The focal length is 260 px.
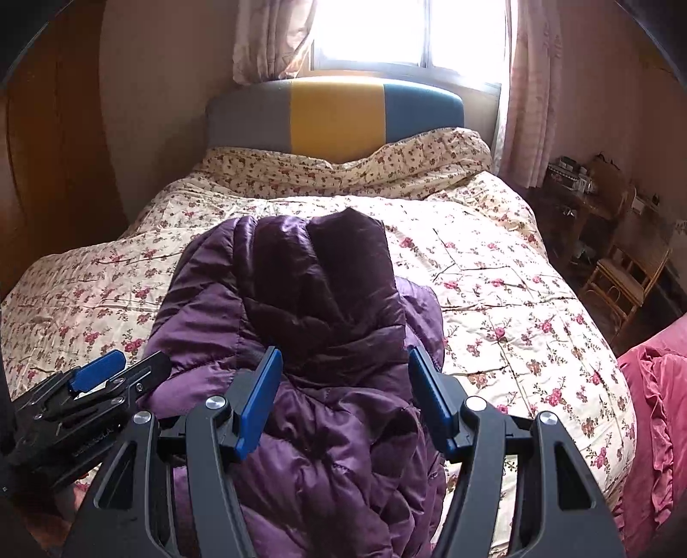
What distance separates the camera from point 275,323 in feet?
0.546

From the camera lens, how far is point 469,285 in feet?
1.242

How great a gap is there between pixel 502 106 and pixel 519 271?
1.137m

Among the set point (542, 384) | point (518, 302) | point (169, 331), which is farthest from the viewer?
point (518, 302)

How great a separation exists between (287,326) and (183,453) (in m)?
0.109

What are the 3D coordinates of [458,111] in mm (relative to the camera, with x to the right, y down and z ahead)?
(516, -786, 902)

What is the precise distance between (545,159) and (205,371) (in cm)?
162.1

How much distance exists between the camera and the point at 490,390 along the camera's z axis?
245 millimetres

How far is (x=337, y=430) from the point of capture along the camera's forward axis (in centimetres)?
11.0

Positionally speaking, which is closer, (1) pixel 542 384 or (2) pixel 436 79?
(1) pixel 542 384

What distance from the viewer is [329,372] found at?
0.489 feet

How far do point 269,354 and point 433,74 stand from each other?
1.498 metres

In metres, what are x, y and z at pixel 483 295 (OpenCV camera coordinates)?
(0.215, 0.010, 0.363)

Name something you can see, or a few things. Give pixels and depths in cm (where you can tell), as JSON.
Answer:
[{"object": "jacket", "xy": [299, 300], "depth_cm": 16.9}, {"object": "bright curtained window", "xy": [408, 33]}, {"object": "wooden panel", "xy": [51, 172]}, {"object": "wicker chair", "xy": [622, 275]}]

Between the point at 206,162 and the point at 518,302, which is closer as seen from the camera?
the point at 518,302

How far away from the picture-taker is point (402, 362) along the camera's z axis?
150mm

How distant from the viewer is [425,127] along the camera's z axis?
3.012 ft

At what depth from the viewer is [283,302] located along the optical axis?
172 millimetres
